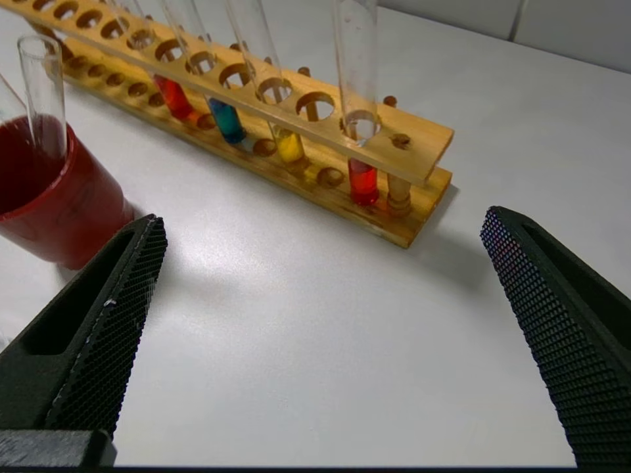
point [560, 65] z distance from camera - 35.5 cm.
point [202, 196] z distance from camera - 33.3 cm.
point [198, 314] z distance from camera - 28.7 cm.
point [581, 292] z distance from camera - 9.7 cm.
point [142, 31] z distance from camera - 29.7 cm.
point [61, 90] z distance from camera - 22.0 cm.
